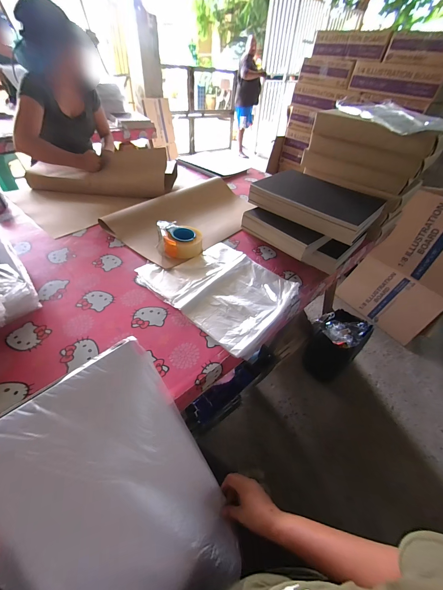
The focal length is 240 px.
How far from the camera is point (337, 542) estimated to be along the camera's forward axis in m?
0.350

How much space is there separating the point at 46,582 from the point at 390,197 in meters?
1.202

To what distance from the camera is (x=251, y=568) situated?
59.3 centimetres

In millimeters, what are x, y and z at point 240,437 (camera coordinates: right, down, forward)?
(94, 694, 1185)

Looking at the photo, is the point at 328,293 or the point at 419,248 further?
the point at 419,248

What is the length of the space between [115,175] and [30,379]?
942 millimetres

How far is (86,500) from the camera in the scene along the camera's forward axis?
0.327 meters

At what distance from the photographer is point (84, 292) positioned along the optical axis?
671mm

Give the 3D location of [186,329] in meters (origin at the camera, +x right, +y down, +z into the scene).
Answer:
(-0.087, 0.087, 0.606)

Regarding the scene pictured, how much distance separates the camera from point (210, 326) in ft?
2.021

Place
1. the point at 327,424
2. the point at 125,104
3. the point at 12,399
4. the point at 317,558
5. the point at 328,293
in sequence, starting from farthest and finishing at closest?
the point at 125,104 → the point at 328,293 → the point at 327,424 → the point at 12,399 → the point at 317,558

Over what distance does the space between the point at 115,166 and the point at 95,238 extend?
45.9 centimetres

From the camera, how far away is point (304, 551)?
36.5cm

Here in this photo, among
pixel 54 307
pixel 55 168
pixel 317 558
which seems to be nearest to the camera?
pixel 317 558

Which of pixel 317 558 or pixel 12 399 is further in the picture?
pixel 12 399

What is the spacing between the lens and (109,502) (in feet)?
1.103

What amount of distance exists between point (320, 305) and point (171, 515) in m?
1.639

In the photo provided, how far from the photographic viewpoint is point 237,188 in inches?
50.16

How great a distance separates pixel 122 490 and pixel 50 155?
125.9cm

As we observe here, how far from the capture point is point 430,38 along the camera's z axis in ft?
4.070

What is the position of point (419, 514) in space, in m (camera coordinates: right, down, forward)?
(0.813, 0.905, 1.001)

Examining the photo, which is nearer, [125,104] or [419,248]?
[419,248]

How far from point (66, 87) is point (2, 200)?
575 millimetres
